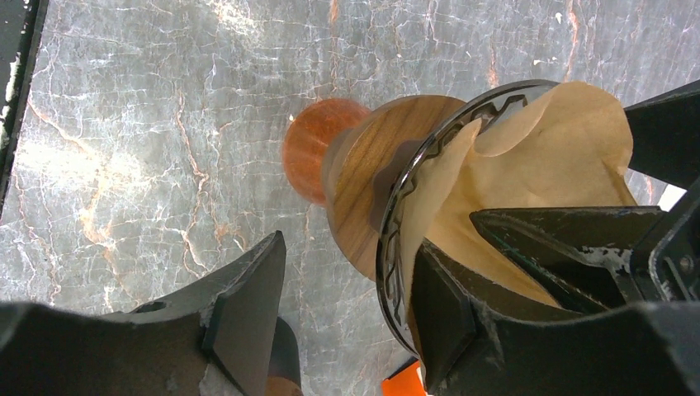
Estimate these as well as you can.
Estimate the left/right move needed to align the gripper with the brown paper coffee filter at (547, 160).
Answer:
Right: 7.6cm.
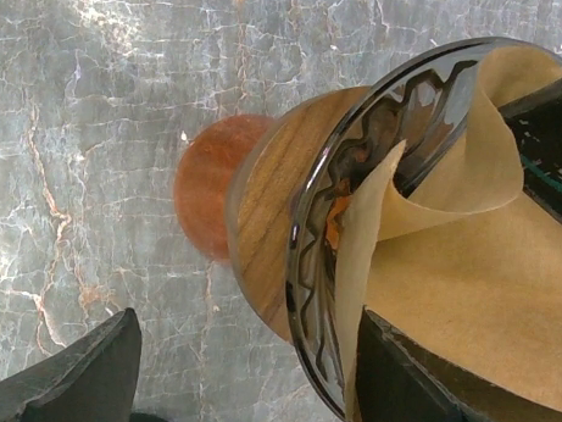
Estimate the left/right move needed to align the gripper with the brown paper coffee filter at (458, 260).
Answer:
Right: 6.3cm.
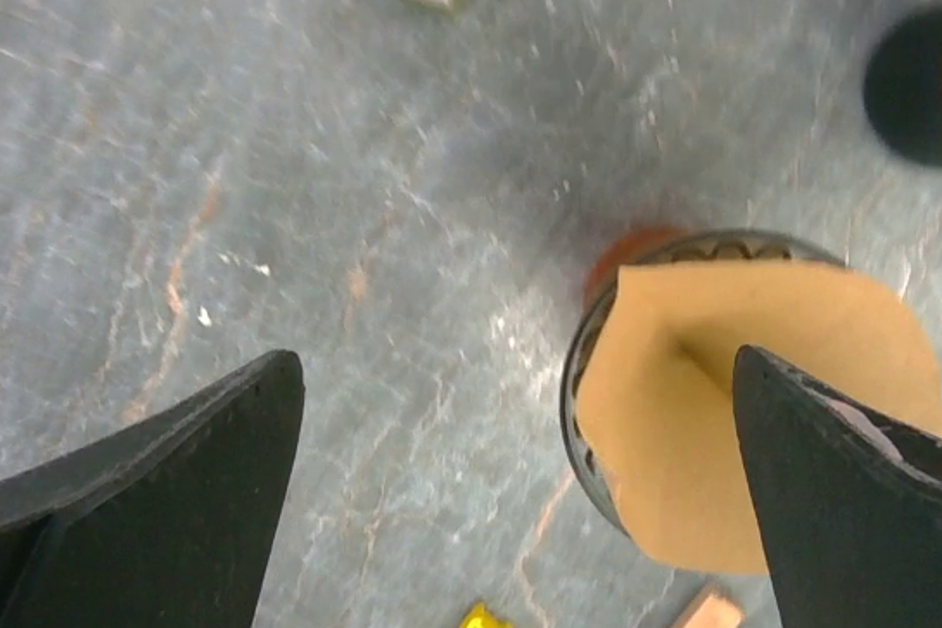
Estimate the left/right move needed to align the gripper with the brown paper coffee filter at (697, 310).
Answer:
Right: 5.5cm.
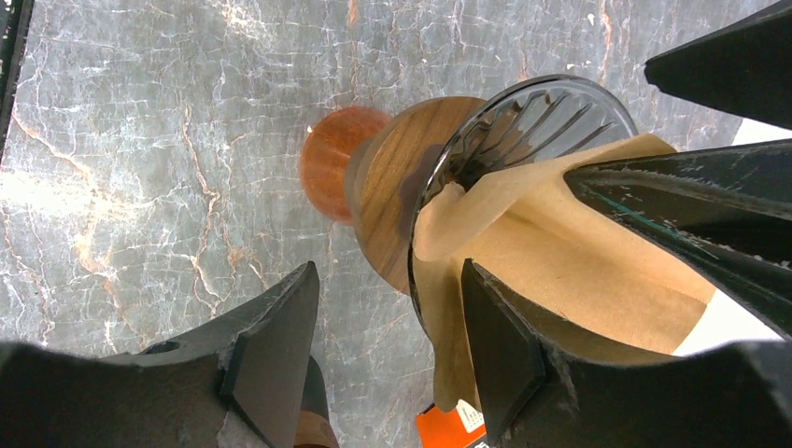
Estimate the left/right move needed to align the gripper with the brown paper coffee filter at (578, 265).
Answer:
Right: 7.1cm.
